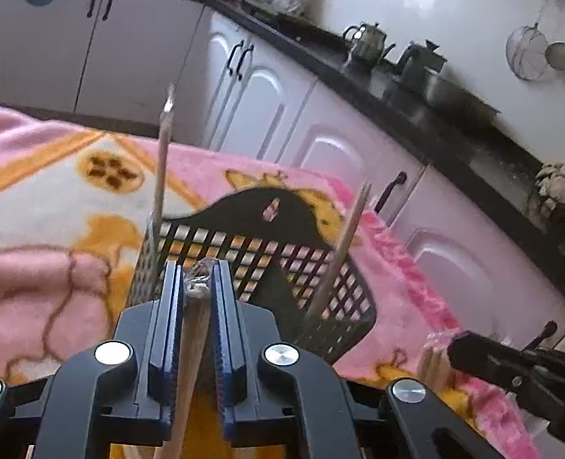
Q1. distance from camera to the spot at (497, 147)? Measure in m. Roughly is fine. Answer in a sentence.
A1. Along the camera's viewing axis, the spot at (497, 147) is 1.01 m out.

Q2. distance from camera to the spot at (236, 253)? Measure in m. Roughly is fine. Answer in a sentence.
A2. Along the camera's viewing axis, the spot at (236, 253) is 0.32 m out.

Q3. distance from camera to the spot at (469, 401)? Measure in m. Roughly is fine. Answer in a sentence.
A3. Along the camera's viewing axis, the spot at (469, 401) is 0.44 m out.

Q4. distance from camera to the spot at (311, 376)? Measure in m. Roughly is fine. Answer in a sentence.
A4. Along the camera's viewing axis, the spot at (311, 376) is 0.08 m out.

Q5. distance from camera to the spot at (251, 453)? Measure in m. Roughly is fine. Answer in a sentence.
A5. Along the camera's viewing axis, the spot at (251, 453) is 0.29 m out.

